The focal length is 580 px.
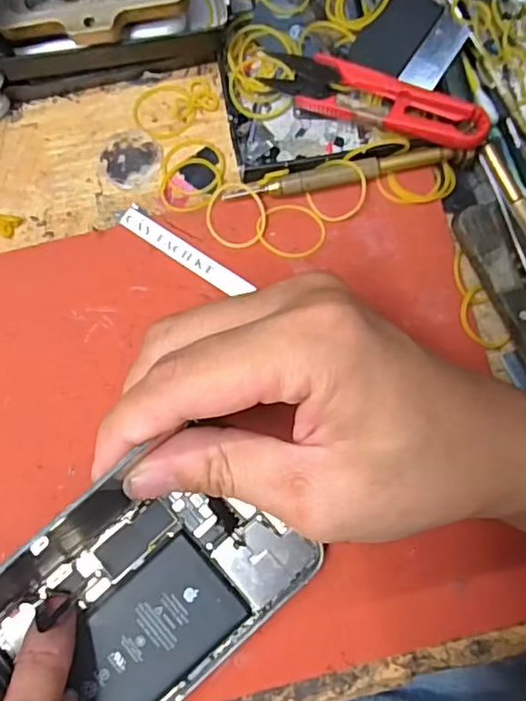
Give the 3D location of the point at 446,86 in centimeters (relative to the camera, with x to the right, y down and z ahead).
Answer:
(8.1, -11.6, 25.1)

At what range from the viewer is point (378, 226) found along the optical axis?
257 millimetres

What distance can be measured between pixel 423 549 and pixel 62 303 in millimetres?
187

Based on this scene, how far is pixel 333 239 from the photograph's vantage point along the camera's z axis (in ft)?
0.84

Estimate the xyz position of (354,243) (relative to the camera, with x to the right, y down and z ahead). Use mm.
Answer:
(41, -48, 256)

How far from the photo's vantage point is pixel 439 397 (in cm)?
17.0

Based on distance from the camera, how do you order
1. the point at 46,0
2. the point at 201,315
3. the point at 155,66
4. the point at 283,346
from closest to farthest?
the point at 283,346 < the point at 201,315 < the point at 46,0 < the point at 155,66

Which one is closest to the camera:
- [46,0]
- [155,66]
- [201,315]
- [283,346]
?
[283,346]

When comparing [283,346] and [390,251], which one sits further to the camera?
[390,251]

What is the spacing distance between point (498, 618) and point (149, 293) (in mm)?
202

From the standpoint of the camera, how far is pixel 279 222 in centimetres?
25.6

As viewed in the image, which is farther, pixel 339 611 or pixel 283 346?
pixel 339 611

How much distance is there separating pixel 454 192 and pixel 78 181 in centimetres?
17.2

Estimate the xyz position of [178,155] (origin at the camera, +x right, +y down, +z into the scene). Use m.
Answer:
(-0.039, -0.091, 0.265)

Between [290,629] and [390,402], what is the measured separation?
12.5 cm

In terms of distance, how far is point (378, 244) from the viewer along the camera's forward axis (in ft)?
0.84

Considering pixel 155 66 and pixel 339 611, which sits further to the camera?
pixel 155 66

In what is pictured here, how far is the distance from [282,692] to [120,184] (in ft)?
0.76

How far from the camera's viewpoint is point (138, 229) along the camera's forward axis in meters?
0.26

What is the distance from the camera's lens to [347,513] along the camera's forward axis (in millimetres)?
168

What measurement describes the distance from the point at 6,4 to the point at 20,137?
0.183 ft

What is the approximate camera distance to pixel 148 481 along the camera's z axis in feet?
0.59

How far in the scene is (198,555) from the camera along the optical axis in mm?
233
